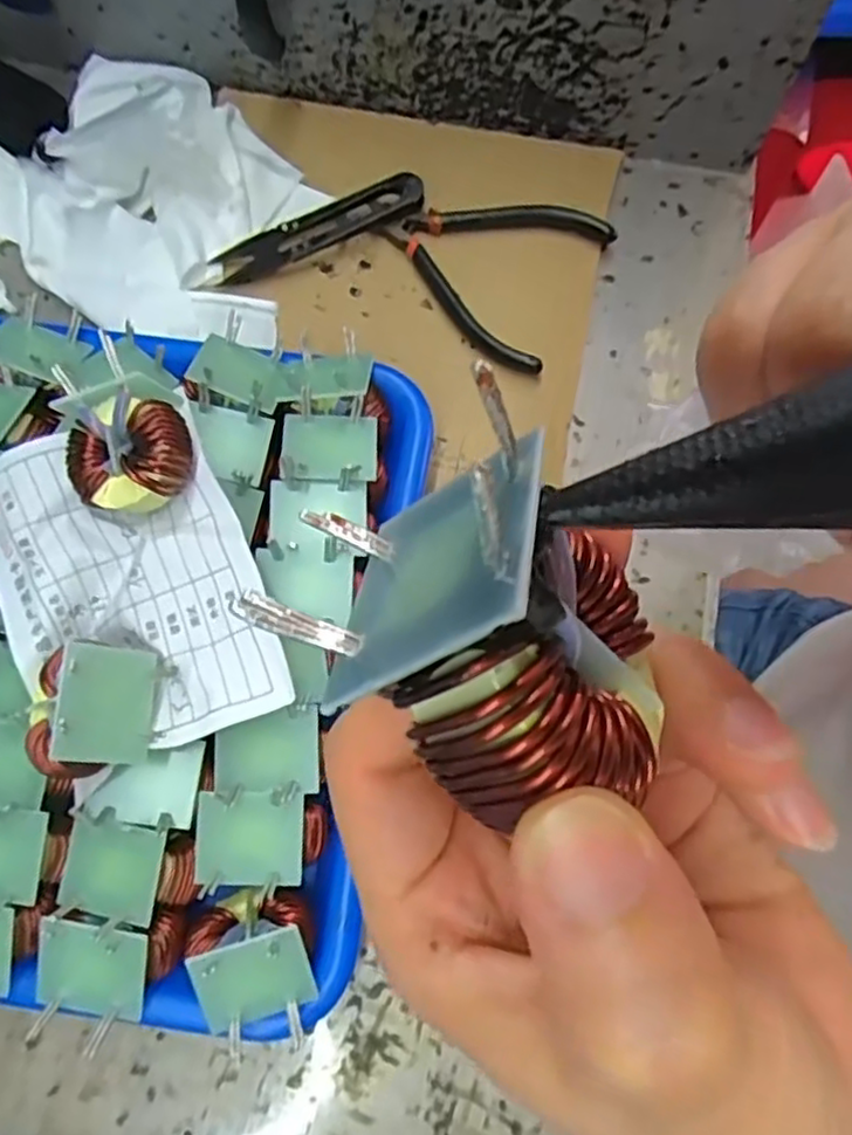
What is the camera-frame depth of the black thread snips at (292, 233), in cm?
37.6
